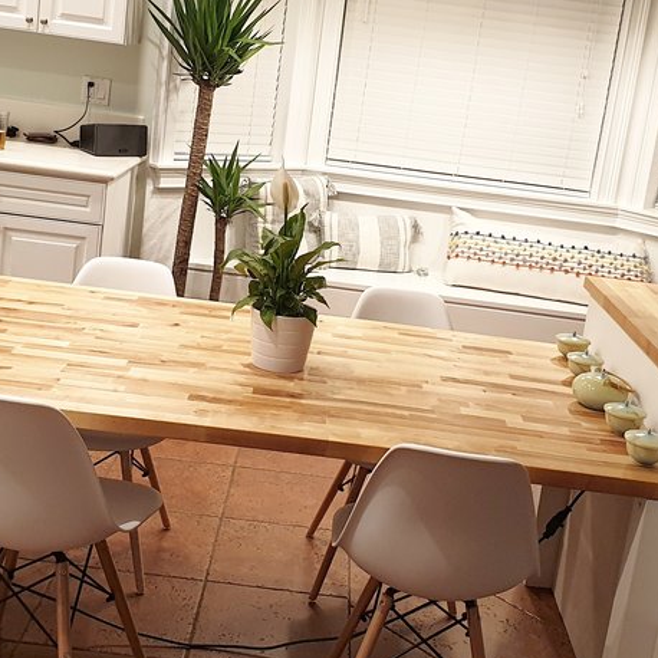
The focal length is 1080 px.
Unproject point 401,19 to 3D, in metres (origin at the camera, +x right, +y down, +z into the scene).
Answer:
(0.37, -1.57, 5.39)

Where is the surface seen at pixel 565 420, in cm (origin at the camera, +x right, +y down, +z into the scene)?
(58, 22, 266)

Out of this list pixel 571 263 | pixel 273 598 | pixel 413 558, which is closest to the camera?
pixel 413 558

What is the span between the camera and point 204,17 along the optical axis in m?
4.47

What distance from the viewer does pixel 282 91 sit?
17.7 feet

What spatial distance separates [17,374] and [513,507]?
116 centimetres

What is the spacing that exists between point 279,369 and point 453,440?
1.70ft

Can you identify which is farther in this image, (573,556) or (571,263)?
(571,263)

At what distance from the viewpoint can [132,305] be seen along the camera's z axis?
319 cm

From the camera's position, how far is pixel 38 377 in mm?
2500

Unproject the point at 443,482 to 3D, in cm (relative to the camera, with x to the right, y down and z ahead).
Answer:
(23, 31, 220)

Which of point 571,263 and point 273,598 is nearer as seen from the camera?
point 273,598

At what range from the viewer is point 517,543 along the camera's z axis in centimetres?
229

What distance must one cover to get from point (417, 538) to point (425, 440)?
245 millimetres

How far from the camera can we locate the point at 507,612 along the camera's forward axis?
3268 mm

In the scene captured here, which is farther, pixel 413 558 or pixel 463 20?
pixel 463 20

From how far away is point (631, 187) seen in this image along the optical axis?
5.48 m

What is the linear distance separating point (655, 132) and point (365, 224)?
153 cm

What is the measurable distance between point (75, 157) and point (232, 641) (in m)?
2.48

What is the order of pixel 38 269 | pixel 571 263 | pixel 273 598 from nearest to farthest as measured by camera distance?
pixel 273 598 < pixel 38 269 < pixel 571 263

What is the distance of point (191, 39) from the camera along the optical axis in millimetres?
4524

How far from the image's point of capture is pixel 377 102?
551cm

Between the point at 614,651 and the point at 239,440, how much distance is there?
39.3 inches
